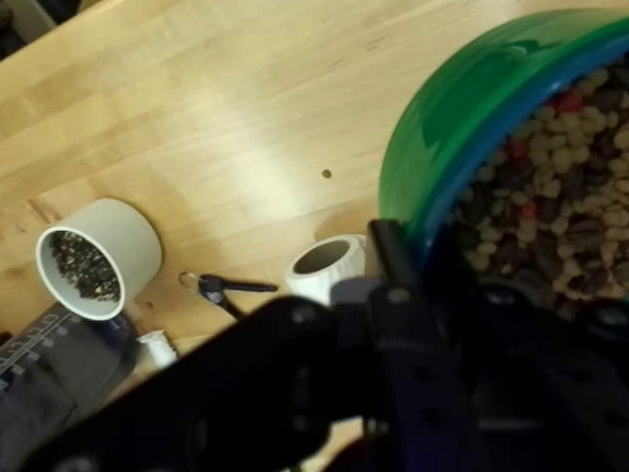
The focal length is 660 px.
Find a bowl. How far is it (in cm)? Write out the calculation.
Pixel: (106, 223)
Endpoints: (56, 298), (140, 214)
Apparent size = √((140 − 56)² + (298 − 214)²) = 119 px
Actual size ≈ 9.5 cm
Depth = focal length × actual size / apparent size = 660 × 9.5 / 119 = 52.7 cm
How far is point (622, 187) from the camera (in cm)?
21.9
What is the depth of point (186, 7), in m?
0.432
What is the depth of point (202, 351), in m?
0.108
